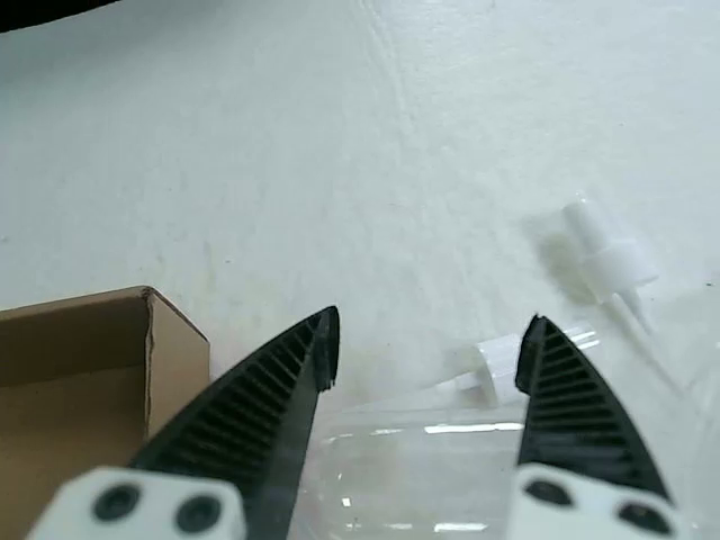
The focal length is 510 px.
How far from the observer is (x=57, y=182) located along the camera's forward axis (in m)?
0.279

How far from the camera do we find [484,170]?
252 millimetres

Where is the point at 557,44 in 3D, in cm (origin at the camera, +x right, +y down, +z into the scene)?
(10.8, -13.0, 29.3)

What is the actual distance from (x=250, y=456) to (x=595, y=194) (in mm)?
207

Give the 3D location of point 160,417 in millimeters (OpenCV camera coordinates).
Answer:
(-63, 44, 153)

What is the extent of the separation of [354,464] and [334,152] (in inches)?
6.18

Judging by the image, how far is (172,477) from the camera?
3.02 inches

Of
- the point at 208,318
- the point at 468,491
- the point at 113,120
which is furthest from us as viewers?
the point at 113,120

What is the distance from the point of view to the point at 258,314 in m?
0.224

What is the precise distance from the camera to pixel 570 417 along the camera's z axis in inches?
3.76

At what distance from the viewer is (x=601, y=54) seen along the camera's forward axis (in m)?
0.285

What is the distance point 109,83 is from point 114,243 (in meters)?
0.127

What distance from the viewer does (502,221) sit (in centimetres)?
23.6

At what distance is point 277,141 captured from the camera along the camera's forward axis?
27.7cm

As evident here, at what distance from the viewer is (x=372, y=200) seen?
250 millimetres

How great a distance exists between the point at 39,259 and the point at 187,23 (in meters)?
0.188

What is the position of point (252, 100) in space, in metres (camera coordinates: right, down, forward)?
(-0.068, -0.099, 0.296)

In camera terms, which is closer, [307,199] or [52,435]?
[52,435]

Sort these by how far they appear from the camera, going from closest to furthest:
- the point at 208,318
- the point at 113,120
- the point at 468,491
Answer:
the point at 468,491
the point at 208,318
the point at 113,120

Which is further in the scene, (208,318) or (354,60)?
(354,60)

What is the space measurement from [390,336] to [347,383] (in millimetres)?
26

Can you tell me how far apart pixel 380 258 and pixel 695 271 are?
133 mm

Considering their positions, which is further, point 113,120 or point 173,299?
point 113,120
